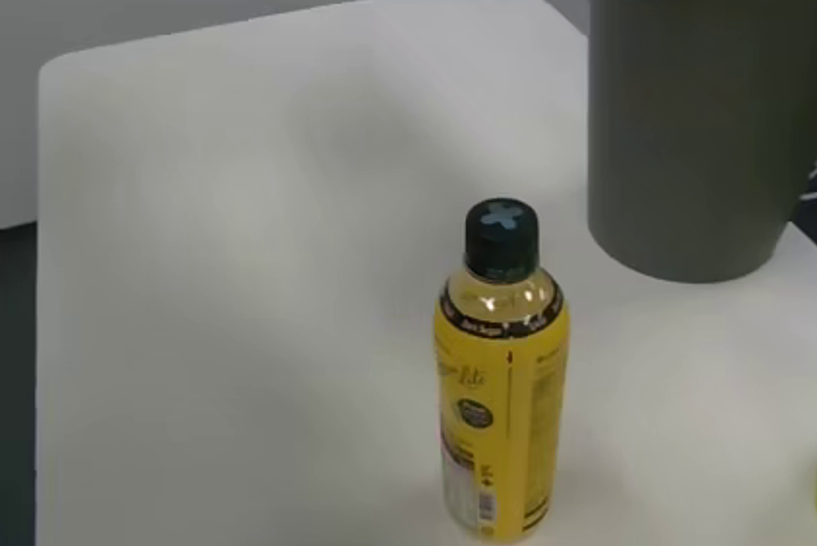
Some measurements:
Operator: Give me the width of the black cap, please. Measure in inches. Round it. Digits only.
Robot: 1
Operator: narrower than 4.5 inches, the plastic bottle at 503,335? Reply YES or NO.
Robot: YES.
